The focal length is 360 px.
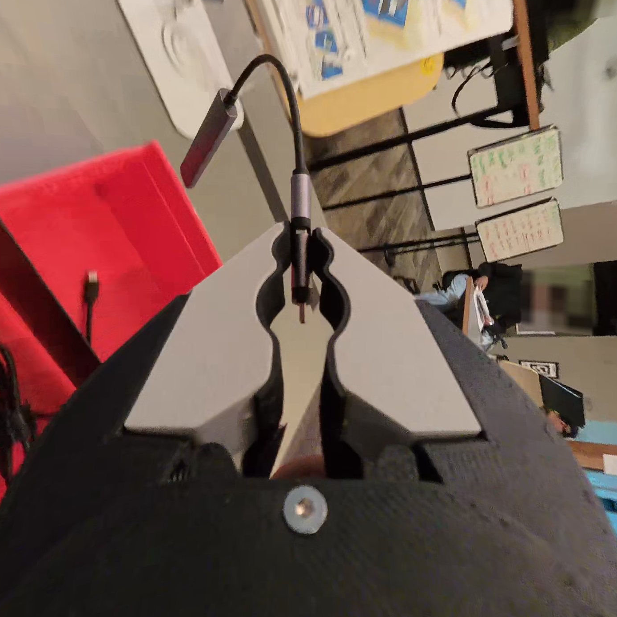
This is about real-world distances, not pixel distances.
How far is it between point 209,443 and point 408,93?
53.1 cm

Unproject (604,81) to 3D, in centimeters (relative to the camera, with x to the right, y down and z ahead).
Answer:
(294.4, -228.9, 333.8)

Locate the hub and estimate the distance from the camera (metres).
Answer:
[209,136], 0.202 metres

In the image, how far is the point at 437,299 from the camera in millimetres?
3013

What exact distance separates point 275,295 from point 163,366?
3.8 centimetres

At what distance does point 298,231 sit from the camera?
131 mm

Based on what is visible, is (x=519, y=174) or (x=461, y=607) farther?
(x=519, y=174)

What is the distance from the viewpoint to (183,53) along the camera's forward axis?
1.506 ft

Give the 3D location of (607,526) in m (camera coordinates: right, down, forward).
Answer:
(0.044, 0.031, 0.058)

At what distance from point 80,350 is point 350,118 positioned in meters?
0.406

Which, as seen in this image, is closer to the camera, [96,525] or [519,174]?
[96,525]

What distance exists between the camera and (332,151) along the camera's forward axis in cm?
249.1

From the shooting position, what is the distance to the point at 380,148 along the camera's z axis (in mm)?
1998

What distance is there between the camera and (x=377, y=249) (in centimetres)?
201.5

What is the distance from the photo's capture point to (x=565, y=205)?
4190 mm

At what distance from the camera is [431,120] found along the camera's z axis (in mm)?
4012

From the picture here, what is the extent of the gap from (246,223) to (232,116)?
39.1 centimetres
